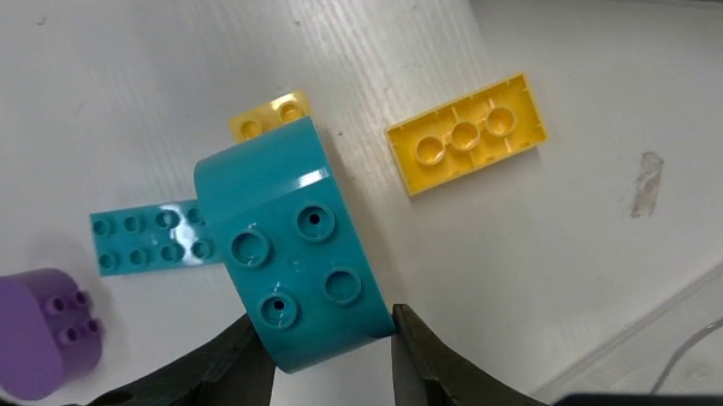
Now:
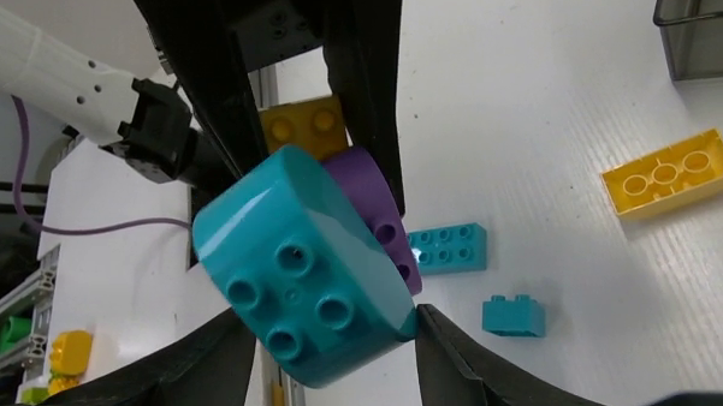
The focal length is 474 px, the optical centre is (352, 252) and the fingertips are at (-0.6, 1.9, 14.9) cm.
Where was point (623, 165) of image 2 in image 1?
[413, 116]
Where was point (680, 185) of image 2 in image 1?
[481, 153]
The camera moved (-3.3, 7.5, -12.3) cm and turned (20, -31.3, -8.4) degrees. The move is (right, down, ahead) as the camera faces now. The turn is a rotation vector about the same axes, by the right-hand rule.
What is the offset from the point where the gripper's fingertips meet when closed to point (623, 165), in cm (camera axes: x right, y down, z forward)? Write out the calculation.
Same point in image 1: (413, 116)
Lens distortion: small
Without the rotation = (413, 116) rotated by (-20, 31.3, 8.4) degrees = (736, 311)
Parallax in y = 311 - 165 = 146 px
Pixels from centre = 311 - 252 = 59 px
Depth = (focal length * move down - pixels from centre * move ahead) / parallax = (474 * 7.5 - 59 * (-12.3)) / 146 = (3555 - (-725.7)) / 146 = 4280.7 / 146 = 29.3 cm
Right of the camera ≈ 16.9 cm
Down from the camera ≈ -5.5 cm
Offset = (right, down, depth) - fingertips = (16.9, -5.5, 29.3) - (-0.6, 1.9, 14.9) = (17.5, -7.4, 14.4) cm
Between the fingers? no
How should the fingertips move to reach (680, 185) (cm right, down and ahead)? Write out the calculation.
Same point in image 1: (481, 153)
Lens distortion: small
Without the rotation = (481, 153) rotated by (-20, 31.3, 8.4) degrees = (858, 372)
Parallax in y = 372 - 185 = 187 px
Pixels from centre = 372 - 252 = 120 px
Depth = (focal length * move down - pixels from centre * move ahead) / parallax = (474 * 7.5 - 120 * (-12.3)) / 187 = (3555 - (-1476)) / 187 = 5031 / 187 = 26.9 cm
Right of the camera ≈ 18.9 cm
Down from the camera ≈ -3.9 cm
Offset = (right, down, depth) - fingertips = (18.9, -3.9, 26.9) - (-0.6, 1.9, 14.9) = (19.5, -5.8, 12.0) cm
Between the fingers? no
